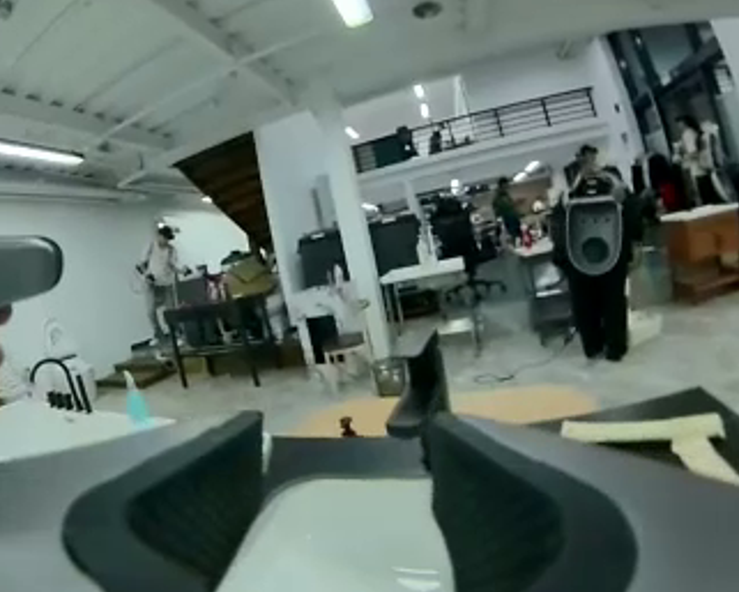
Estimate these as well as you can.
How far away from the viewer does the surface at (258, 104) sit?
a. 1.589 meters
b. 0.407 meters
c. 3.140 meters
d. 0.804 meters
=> c. 3.140 meters
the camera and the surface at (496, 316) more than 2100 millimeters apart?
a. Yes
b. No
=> a. Yes
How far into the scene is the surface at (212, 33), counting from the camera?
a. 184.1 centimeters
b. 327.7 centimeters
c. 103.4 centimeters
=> a. 184.1 centimeters
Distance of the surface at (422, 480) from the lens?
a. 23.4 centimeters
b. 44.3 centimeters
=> b. 44.3 centimeters
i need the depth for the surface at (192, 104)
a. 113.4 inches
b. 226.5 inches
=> a. 113.4 inches
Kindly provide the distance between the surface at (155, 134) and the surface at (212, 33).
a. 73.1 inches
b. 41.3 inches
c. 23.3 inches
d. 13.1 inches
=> a. 73.1 inches
